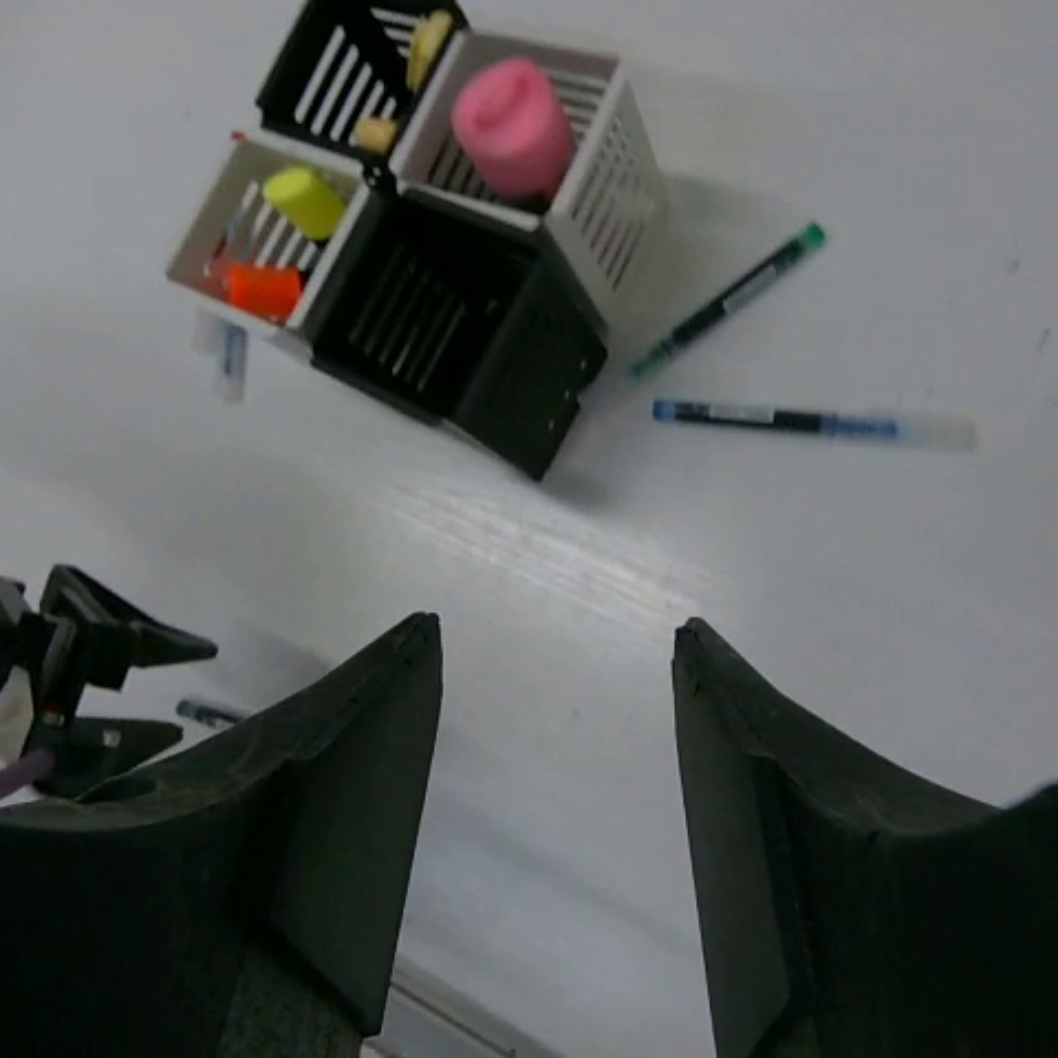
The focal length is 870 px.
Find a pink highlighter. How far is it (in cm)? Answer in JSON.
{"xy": [508, 126], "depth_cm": 32.6}
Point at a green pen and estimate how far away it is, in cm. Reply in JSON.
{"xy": [728, 298], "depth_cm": 41.5}
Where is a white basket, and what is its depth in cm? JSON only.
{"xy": [613, 188], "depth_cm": 37.7}
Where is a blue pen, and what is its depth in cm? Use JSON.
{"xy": [790, 417], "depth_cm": 39.5}
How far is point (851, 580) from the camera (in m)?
0.379
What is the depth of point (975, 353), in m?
0.383
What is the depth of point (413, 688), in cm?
12.7
